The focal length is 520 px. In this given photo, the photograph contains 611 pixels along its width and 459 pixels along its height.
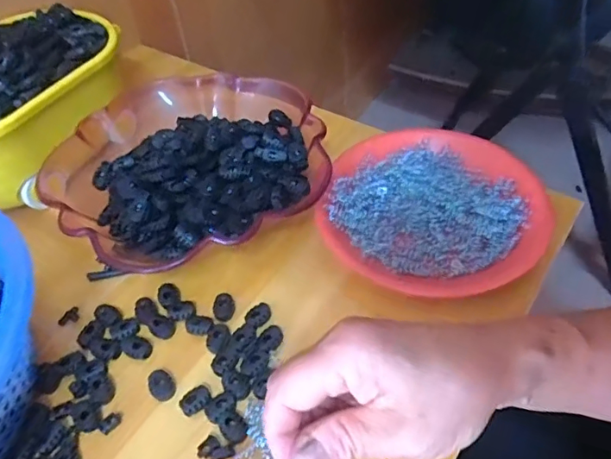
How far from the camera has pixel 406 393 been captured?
216 mm

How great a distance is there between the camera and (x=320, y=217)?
449 millimetres

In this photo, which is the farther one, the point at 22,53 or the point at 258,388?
the point at 22,53

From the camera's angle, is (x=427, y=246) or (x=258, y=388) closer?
(x=258, y=388)

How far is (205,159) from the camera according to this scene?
473 mm

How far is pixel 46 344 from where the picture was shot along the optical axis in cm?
41.1

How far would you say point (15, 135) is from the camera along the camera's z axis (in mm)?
464

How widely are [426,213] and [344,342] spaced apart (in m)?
0.25

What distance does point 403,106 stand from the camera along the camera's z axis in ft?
4.99

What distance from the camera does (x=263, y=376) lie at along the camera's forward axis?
1.221 ft

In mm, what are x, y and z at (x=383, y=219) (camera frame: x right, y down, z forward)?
(68, -9, 454)

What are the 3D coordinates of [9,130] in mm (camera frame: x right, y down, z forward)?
(-259, -86, 453)

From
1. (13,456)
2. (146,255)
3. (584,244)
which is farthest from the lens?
(584,244)

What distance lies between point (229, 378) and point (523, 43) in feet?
3.76

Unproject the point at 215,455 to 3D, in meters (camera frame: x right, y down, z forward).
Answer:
(-0.059, 0.148, 0.339)

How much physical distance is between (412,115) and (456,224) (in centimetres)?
115.6

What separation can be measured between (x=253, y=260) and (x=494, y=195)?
218 millimetres

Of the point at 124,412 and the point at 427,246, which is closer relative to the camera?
the point at 124,412

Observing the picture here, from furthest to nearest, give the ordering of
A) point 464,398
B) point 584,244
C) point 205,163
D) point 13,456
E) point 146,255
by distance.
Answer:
point 584,244
point 205,163
point 146,255
point 13,456
point 464,398

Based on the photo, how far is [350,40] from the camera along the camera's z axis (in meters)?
1.39

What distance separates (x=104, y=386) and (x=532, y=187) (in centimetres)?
38.5

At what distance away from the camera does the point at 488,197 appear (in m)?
0.46

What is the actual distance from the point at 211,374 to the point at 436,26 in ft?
3.62
